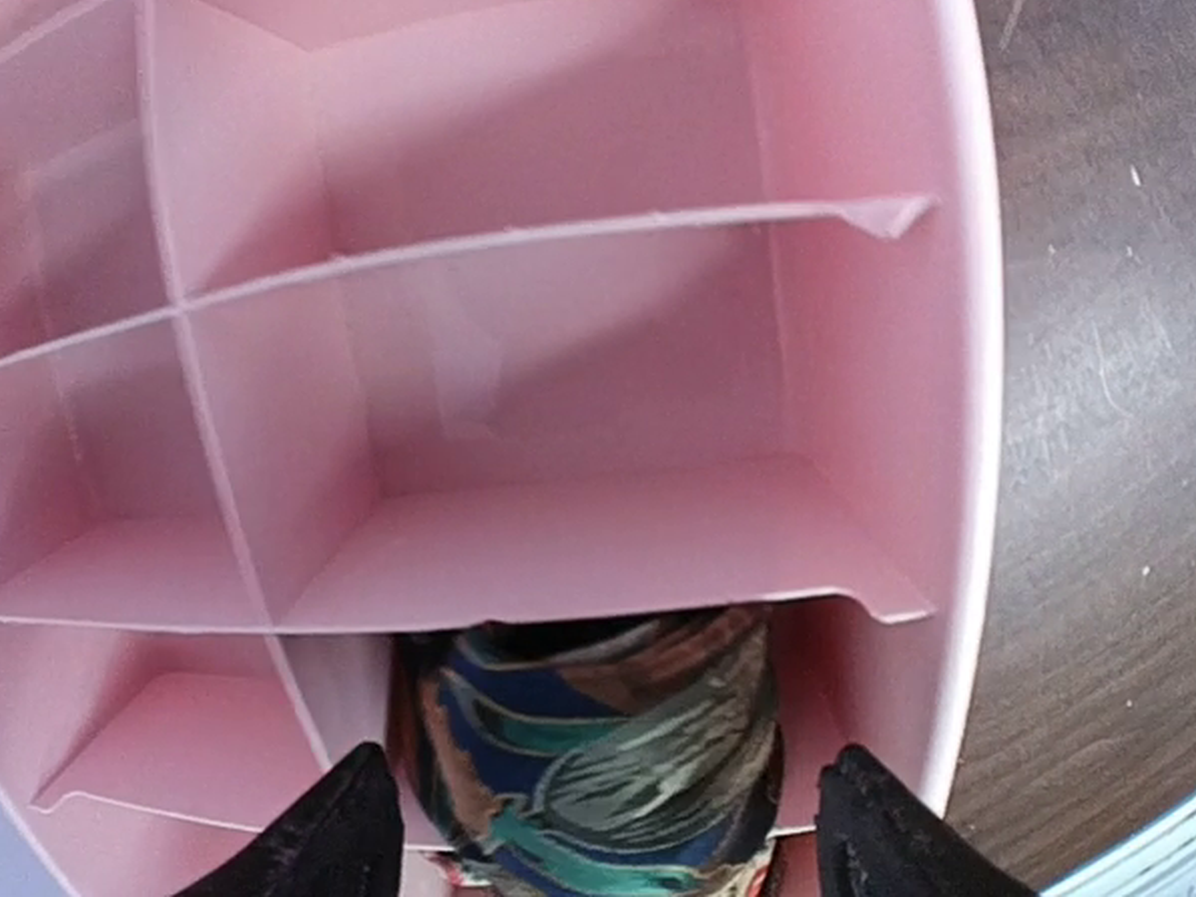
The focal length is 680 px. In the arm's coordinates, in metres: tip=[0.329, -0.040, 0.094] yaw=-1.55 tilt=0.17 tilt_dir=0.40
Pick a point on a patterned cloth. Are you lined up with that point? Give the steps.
Patterned cloth: at (599, 767)
Going straight down, the gripper lands at: (610, 756)
Error right in the picture ≈ -0.002 m
Error up in the picture ≈ -0.002 m
Picture right, in the arm's axes = (cos(yaw), sin(yaw)) = (cos(-1.55), sin(-1.55)) = (0.021, -1.000)
Picture up, in the arm's axes = (-sin(yaw), cos(yaw)) = (1.000, 0.021)
Move = error right · picture right + error up · picture up = -0.002 · (0.021, -1.000) + (-0.002) · (1.000, 0.021) = (-0.002, 0.002) m
Goal = tip + move = (0.329, -0.040) + (-0.002, 0.002) = (0.327, -0.038) m
Distance to move = √((-0.002)² + 0.002²) = 0.003 m
Lined up (within 0.02 m)? 0.003 < 0.02, so yes
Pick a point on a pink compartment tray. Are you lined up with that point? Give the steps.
Pink compartment tray: at (408, 279)
Going straight down, the gripper lands at: (610, 756)
Error right in the picture ≈ -0.054 m
Error up in the picture ≈ 0.071 m
Picture right, in the arm's axes = (cos(yaw), sin(yaw)) = (cos(-1.55), sin(-1.55)) = (0.021, -1.000)
Picture up, in the arm's axes = (-sin(yaw), cos(yaw)) = (1.000, 0.021)
Move = error right · picture right + error up · picture up = -0.054 · (0.021, -1.000) + 0.071 · (1.000, 0.021) = (0.070, 0.055) m
Goal = tip + move = (0.329, -0.040) + (0.070, 0.055) = (0.399, 0.015) m
Distance to move = √(0.070² + 0.055²) = 0.089 m
Lined up (within 0.02 m)? 0.089 ≥ 0.02, so no
